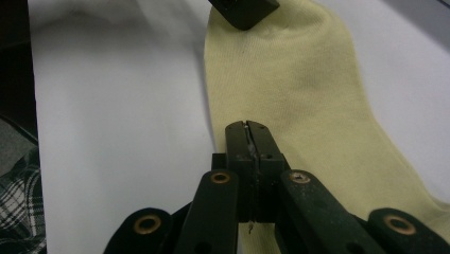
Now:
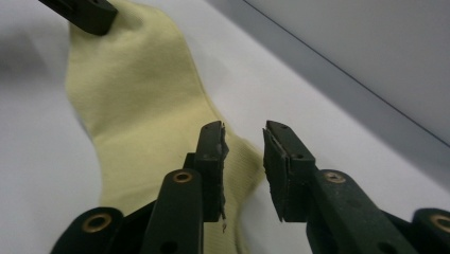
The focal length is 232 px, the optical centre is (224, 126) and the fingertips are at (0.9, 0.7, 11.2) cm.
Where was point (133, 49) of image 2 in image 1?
[296, 48]
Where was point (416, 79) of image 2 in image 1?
out of view
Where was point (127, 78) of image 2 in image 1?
[282, 83]
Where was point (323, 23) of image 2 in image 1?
out of view
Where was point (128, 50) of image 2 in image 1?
[292, 48]
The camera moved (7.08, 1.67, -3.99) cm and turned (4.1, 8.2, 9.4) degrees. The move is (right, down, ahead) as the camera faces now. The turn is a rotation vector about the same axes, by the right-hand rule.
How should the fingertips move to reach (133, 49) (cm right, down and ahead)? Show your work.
Match in image 1: (296, 48)
Lens distortion: small
Corrected for the turn = (296, 48) rotated by (-4.1, -8.2, -9.4) degrees = (248, 61)
Disparity in x = 248 − 133 = 115 px
Pixels from centre = 248 − 224 = 24 px
Depth = (focal length × move right − pixels from centre × move ahead) / disparity = (232 × 7.08 − 24 × (-3.99)) / 115 = (1642.56 − (-95.76)) / 115 = 1738.32 / 115 = 15.1 cm
Right of the camera = (x − centre x) × depth / focal length = (133 − 224) × 15.1 / 232 = -5.9 cm
Down from the camera = (y − centre y) × depth / focal length = (49 − 126) × 15.1 / 232 = -5.0 cm
From the fingertips = (right, down, depth) − fingertips = (-5.9, -5.0, 15.1) − (0.9, 0.7, 11.2) = (-6.8, -5.7, 3.9) cm
Is that point where the fingertips would close? no
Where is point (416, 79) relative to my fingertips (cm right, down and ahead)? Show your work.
Match in image 1: out of view, so can't triangulate
Estimated depth ≈ 13.2 cm
Right of the camera ≈ 11.1 cm
Down from the camera ≈ -2.7 cm
From the fingertips = (right, down, depth) − fingertips = (11.1, -2.7, 13.2) − (0.9, 0.7, 11.2) = (10.2, -3.4, 2.0) cm
Is that point where the fingertips would close? no
